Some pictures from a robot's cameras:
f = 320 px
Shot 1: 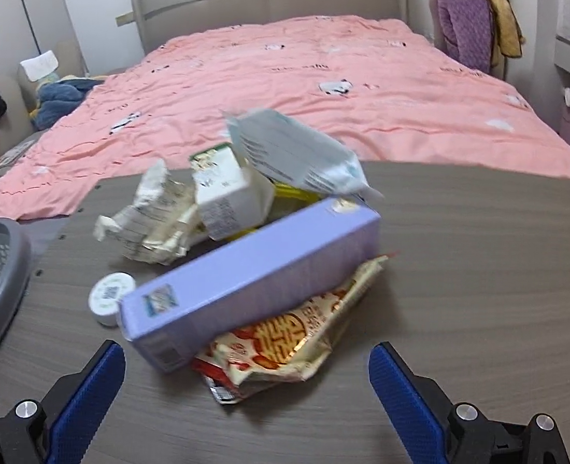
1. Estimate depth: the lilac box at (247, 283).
The camera is 15.1 centimeters from the lilac box at (247, 283).
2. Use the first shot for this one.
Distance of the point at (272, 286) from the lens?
About 16.1 centimeters from the camera.
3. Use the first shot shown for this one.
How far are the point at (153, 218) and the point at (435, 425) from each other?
20.6 centimeters or so.
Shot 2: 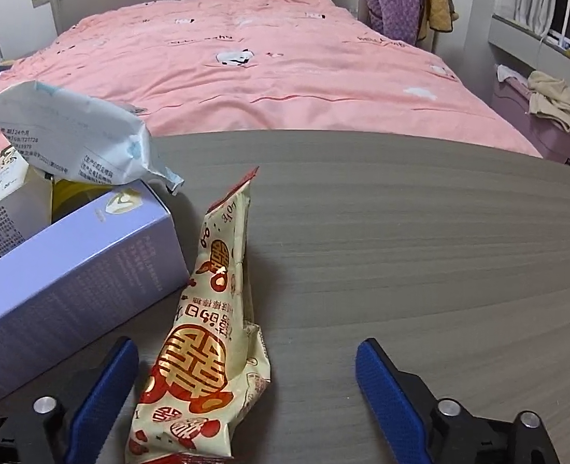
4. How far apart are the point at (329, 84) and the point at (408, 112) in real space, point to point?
Best guess: 15.0 centimeters.
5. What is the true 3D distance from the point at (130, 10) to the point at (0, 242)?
~198.6 centimeters
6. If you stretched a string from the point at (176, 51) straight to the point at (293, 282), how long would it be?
Just about 78.0 centimeters.
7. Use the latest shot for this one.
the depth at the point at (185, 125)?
That's 40.7 centimeters.
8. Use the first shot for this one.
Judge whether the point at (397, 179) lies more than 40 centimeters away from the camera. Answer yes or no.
No.
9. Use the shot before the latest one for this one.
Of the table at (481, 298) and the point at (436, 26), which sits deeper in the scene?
The point at (436, 26) is further.
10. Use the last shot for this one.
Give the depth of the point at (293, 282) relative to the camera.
Close to 14.4 centimeters.
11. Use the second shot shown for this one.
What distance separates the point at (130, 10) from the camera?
It's roughly 138.7 centimeters from the lens.
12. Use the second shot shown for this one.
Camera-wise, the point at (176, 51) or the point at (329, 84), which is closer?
Looks like the point at (329, 84).
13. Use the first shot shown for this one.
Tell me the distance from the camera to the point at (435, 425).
6.5 centimeters, roughly.
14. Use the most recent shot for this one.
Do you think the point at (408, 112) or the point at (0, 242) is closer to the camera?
The point at (0, 242) sits closer.
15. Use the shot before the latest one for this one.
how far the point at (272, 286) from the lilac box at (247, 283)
Straight line: 1.6 centimeters.
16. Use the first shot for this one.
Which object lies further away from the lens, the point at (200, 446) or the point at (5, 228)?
The point at (5, 228) lies farther out.
